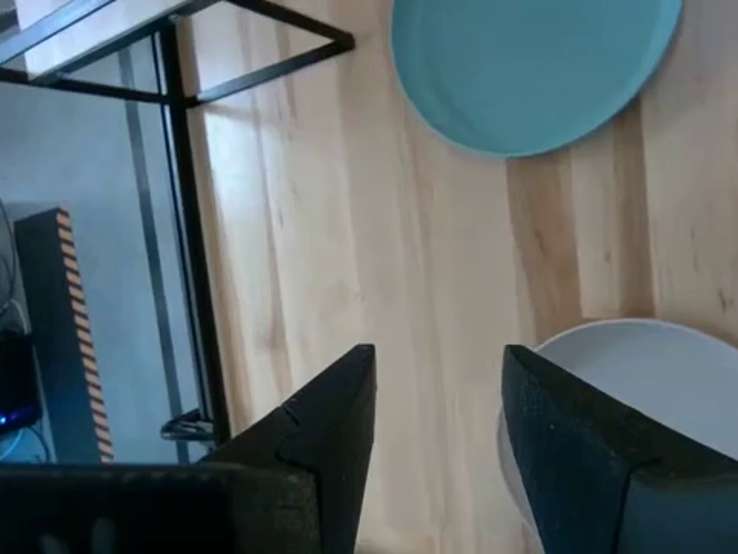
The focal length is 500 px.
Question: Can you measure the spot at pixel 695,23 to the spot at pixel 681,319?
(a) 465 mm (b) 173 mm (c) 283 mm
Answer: b

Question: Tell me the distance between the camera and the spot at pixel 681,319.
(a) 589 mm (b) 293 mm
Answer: b

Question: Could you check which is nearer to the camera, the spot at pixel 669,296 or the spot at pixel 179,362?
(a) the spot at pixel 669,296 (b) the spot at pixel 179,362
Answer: a

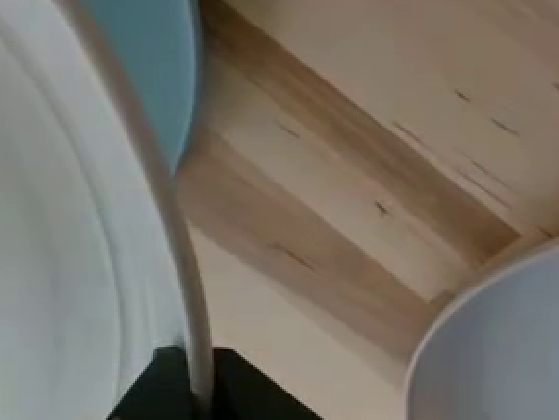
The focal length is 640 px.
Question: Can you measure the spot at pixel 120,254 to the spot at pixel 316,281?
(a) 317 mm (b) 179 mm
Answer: b

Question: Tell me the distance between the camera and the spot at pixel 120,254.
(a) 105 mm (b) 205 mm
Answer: a

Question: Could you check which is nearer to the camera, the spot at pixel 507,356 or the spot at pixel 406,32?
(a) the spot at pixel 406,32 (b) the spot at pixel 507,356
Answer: a

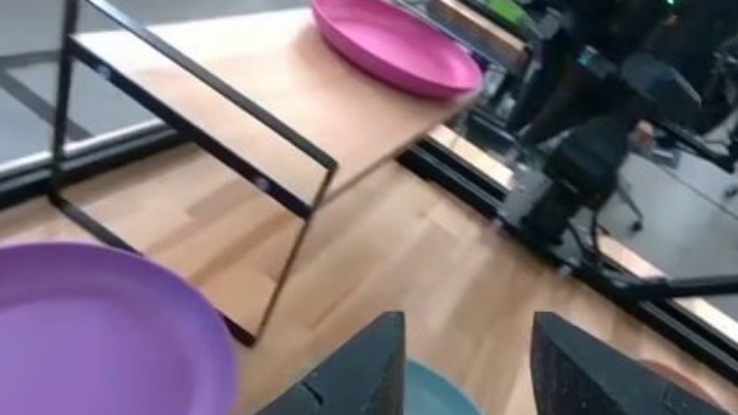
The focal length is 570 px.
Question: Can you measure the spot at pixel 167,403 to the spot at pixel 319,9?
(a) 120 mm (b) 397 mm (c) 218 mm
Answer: b

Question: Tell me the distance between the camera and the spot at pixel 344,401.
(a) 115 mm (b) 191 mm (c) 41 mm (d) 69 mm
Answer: d

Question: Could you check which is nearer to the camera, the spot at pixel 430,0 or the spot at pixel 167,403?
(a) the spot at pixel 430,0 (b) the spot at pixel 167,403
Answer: b

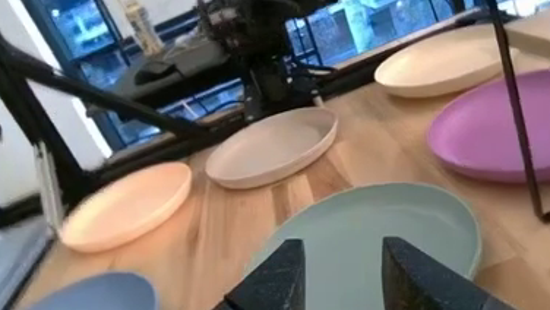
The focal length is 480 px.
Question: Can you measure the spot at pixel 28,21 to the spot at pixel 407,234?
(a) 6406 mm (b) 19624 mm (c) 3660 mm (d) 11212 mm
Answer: c

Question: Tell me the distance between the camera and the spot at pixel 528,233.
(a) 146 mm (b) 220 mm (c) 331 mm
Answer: c

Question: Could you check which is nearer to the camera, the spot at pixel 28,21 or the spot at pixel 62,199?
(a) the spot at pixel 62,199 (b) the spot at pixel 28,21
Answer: a

